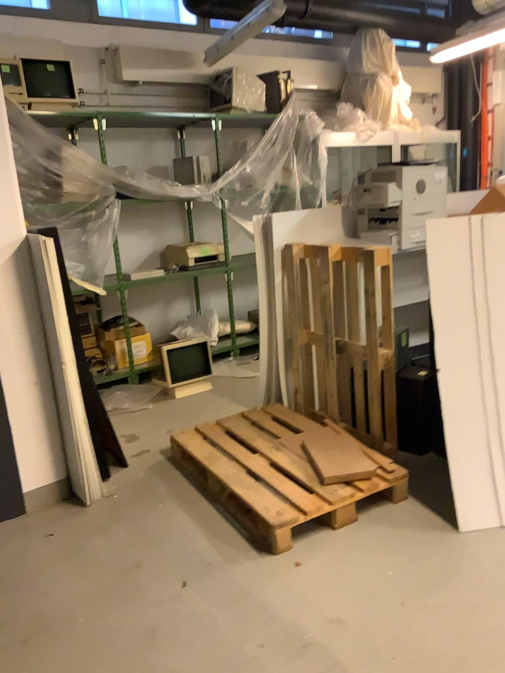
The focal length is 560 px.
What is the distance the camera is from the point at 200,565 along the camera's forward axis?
238 centimetres

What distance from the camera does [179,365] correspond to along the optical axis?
448 centimetres

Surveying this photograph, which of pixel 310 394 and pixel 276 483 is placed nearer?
pixel 276 483

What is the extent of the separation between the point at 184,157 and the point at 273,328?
6.84 ft

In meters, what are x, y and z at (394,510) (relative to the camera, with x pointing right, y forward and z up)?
(0.69, 2.68, -0.87)

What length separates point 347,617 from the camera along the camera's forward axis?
2.01 m

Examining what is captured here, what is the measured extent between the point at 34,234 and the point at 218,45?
2.85m

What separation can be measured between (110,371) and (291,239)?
6.56 ft

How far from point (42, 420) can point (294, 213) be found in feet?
6.59

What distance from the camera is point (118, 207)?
4.45 meters

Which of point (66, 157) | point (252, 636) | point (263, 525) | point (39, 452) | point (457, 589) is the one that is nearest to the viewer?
point (252, 636)

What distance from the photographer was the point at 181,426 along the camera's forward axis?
12.6 feet

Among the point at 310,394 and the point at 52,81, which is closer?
the point at 310,394

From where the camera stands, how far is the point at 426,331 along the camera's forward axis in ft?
12.7

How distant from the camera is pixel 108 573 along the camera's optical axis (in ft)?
7.81

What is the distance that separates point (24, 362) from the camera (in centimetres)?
280

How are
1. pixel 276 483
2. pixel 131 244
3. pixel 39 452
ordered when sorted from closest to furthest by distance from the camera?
pixel 276 483, pixel 39 452, pixel 131 244

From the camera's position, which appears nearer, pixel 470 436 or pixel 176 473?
pixel 470 436

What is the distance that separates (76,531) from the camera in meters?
2.71

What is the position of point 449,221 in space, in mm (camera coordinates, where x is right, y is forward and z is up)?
(890, 2506, 486)

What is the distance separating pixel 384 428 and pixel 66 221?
279cm

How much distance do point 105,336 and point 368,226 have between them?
2424mm

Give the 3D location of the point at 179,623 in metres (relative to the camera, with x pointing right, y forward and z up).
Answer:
(-0.27, 2.06, -1.09)
